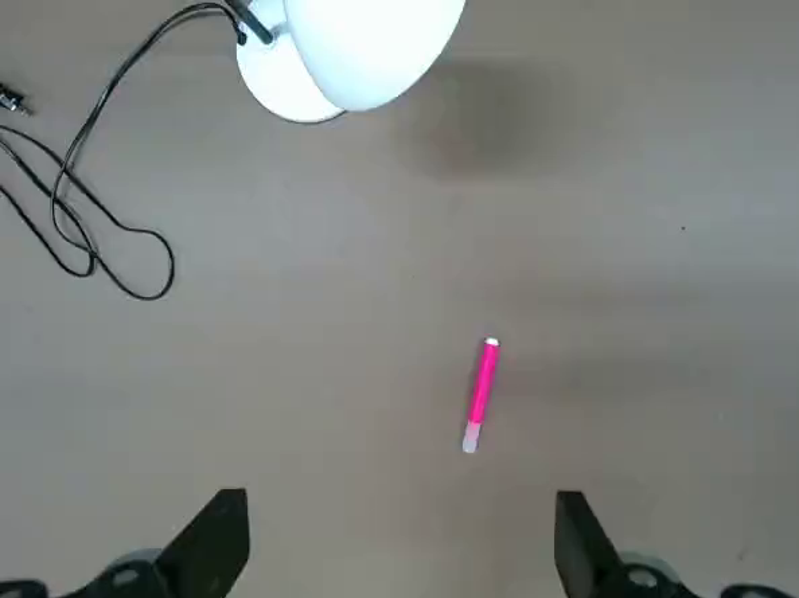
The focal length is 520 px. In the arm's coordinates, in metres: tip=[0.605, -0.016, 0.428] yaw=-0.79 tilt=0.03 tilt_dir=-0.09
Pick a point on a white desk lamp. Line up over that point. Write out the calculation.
White desk lamp: pixel (324, 59)
Spot straight below the gripper: (424, 333)
Error right in the picture ≈ -0.050 m
Error up in the picture ≈ 0.185 m
Picture right, in the arm's axes = (cos(yaw), sin(yaw)) = (cos(-0.79), sin(-0.79)) = (0.704, -0.710)
Picture up, in the arm's axes = (-sin(yaw), cos(yaw)) = (0.710, 0.704)
Move = error right × picture right + error up × picture up = -0.050 × (0.704, -0.710) + 0.185 × (0.710, 0.704) = (0.096, 0.166) m
Target = tip + move = (0.605, -0.016) + (0.096, 0.166) = (0.701, 0.150) m
Distance to move = √(0.096² + 0.166²) = 0.192 m
Already lined up (within 0.02 m)? 0.192 ≥ 0.02, so no
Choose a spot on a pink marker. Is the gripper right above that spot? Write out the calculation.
Pink marker: pixel (491, 346)
Spot straight below the gripper: (424, 333)
Error right in the picture ≈ 0.074 m
Error up in the picture ≈ -0.013 m
Picture right, in the arm's axes = (cos(yaw), sin(yaw)) = (cos(-0.79), sin(-0.79)) = (0.704, -0.710)
Picture up, in the arm's axes = (-sin(yaw), cos(yaw)) = (0.710, 0.704)
Move = error right × picture right + error up × picture up = 0.074 × (0.704, -0.710) + (-0.013) × (0.710, 0.704) = (0.043, -0.062) m
Target = tip + move = (0.605, -0.016) + (0.043, -0.062) = (0.648, -0.078) m
Distance to move = √(0.043² + (-0.062)²) = 0.075 m
Lined up (within 0.02 m)? 0.075 ≥ 0.02, so no
